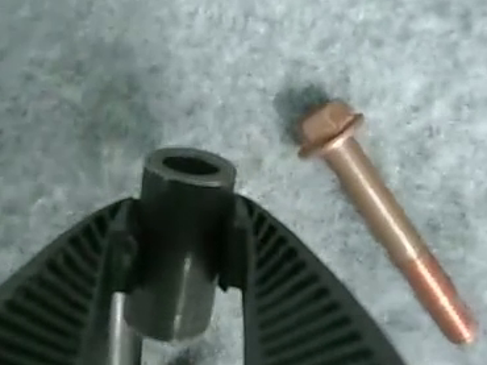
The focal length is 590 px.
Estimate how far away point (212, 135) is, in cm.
17.5
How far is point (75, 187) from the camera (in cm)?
18.5
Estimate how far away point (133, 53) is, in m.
0.178
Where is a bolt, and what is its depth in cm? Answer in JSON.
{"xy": [392, 227], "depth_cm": 15.8}
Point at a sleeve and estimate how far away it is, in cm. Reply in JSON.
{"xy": [184, 254], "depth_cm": 11.2}
